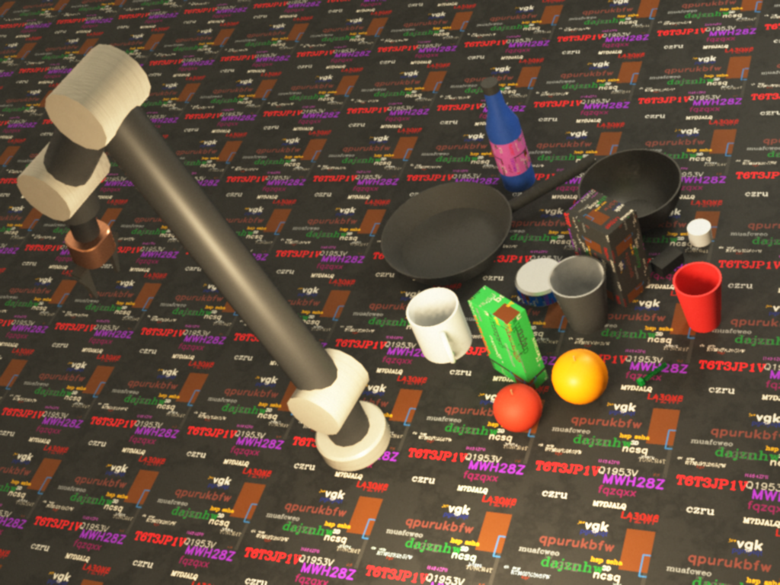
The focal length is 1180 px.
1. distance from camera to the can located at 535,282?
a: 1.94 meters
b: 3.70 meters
a
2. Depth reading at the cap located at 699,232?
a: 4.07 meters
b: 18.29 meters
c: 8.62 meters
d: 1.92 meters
d
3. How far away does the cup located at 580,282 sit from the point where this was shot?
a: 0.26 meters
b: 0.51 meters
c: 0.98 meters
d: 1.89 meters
d
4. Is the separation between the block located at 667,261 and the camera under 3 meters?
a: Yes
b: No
a
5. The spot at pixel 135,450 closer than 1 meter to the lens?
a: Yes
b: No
b
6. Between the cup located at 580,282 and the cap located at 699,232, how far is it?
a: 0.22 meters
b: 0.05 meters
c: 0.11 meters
a
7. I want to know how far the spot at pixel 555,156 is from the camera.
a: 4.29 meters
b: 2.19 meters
b
